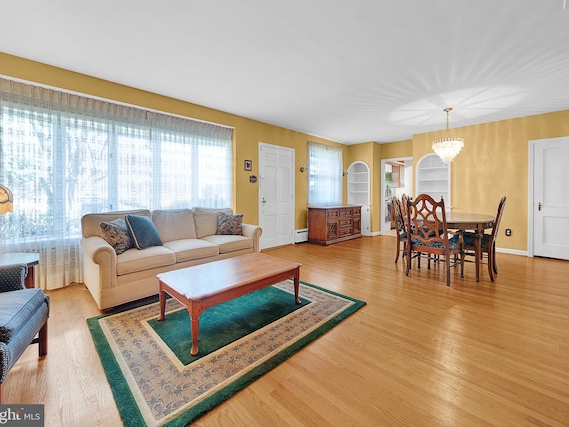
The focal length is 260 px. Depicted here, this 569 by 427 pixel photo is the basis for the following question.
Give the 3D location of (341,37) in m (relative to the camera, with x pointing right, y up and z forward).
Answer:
(0.54, 1.64, 2.40)

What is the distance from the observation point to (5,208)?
2221 millimetres

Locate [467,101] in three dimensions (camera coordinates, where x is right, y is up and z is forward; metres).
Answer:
(2.79, 1.71, 3.84)

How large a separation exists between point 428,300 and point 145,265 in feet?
9.82

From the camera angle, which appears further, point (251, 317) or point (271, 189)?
point (271, 189)

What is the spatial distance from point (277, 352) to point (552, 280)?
3.77 meters

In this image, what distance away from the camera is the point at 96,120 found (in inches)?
132

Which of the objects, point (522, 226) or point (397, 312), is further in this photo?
point (522, 226)

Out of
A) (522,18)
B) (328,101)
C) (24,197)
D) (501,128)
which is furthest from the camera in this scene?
(501,128)

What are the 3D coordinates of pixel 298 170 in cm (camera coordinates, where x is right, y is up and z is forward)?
(34, 98, 594)

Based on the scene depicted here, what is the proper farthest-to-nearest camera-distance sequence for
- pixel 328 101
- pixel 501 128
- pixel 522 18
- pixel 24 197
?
pixel 501 128
pixel 328 101
pixel 24 197
pixel 522 18

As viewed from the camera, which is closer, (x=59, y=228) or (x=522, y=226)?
(x=59, y=228)

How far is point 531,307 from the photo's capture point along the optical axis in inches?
97.1

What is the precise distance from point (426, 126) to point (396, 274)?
3.46 m

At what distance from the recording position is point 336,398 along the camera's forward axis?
1431 mm

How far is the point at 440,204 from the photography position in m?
2.99

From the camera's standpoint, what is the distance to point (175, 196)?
4.09 m

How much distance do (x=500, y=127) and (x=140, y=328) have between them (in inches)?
253

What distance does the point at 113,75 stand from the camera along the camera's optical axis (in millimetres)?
3278

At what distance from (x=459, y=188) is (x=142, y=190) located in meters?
5.86

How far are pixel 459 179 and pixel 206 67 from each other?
5.17 metres

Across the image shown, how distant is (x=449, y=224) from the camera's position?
3154mm

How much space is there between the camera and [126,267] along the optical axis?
8.71 feet
